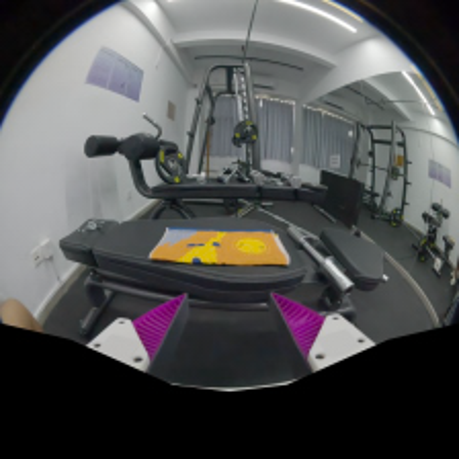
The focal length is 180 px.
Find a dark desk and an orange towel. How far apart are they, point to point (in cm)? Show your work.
Dark desk: at (103, 251), depth ≈ 44.9 cm
Orange towel: at (218, 251), depth ≈ 48.0 cm
Gap across the image ≈ 35.8 cm
Depth gap = 48.0 - 44.9 = 3.1 cm
Total distance = √(gap across the image² + depth gap²) = √(35.8² + 3.1²) = 35.9 cm
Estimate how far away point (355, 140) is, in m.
3.451
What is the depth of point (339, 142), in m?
4.246
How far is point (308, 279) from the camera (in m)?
0.503
